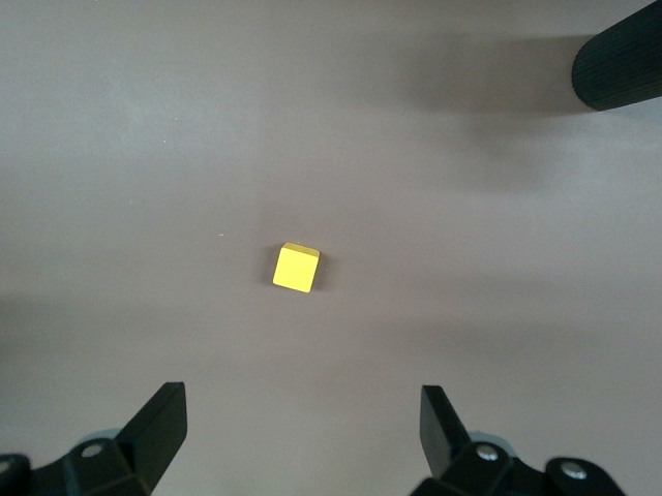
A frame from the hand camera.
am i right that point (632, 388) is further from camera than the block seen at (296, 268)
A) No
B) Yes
B
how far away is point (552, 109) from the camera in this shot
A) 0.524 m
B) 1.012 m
A
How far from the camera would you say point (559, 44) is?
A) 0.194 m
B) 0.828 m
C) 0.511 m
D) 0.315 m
C
